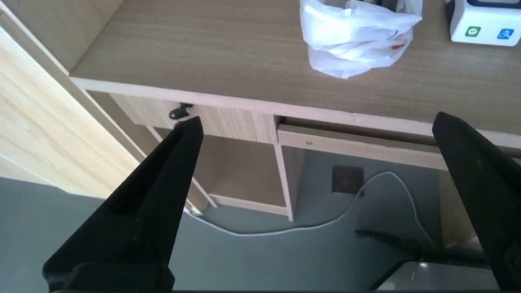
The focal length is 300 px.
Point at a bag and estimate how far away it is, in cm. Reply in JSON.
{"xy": [356, 34], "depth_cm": 36.0}
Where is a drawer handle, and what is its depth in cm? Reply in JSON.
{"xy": [175, 115], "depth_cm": 43.9}
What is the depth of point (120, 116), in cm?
53.2
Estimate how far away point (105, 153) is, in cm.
60.1
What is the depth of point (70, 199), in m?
1.035
